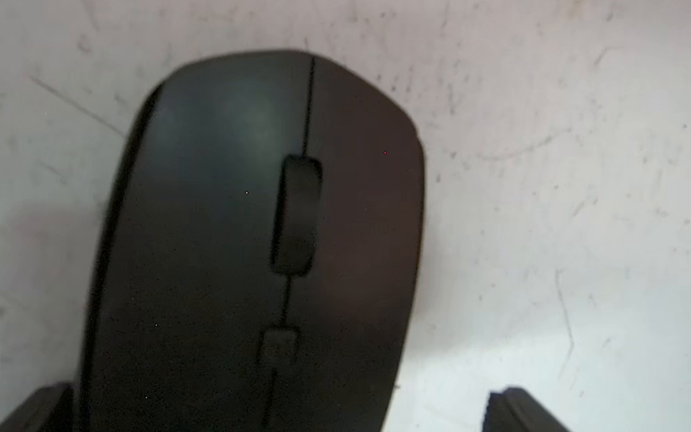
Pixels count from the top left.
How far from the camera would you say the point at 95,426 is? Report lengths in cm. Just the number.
8.0
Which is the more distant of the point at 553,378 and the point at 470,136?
point at 553,378
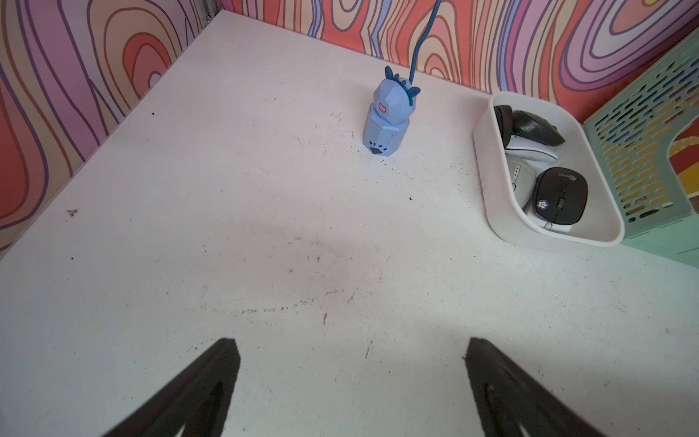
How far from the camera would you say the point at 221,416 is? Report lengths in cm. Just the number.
8.8
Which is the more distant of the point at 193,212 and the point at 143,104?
point at 143,104
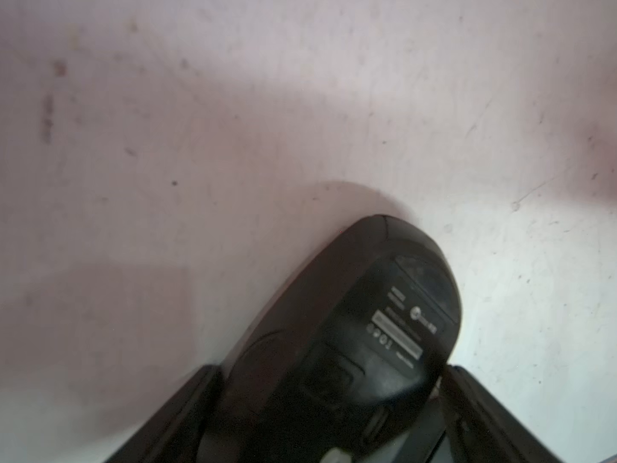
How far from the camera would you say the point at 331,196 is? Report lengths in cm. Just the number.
9.6
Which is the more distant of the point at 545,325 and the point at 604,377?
point at 604,377
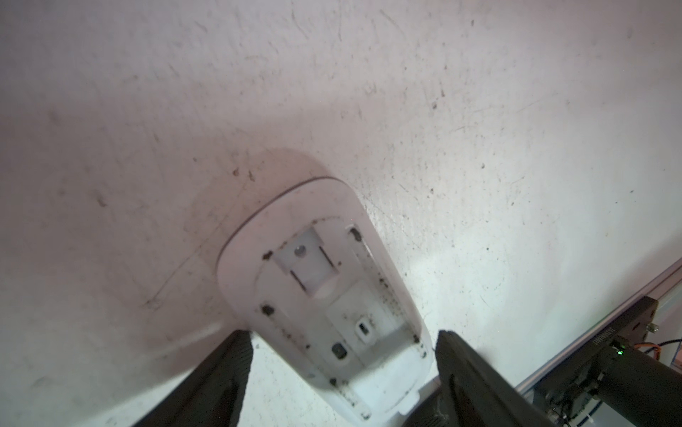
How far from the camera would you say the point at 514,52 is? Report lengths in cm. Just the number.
11.1
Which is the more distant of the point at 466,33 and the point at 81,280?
point at 466,33
